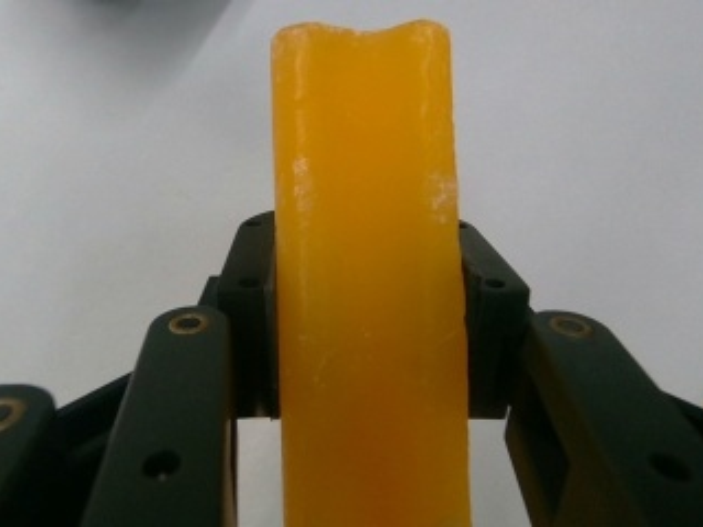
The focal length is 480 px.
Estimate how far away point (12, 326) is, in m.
0.190
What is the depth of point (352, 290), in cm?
8.4
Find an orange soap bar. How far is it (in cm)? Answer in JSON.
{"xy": [367, 247], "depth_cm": 8.5}
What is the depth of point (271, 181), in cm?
19.6
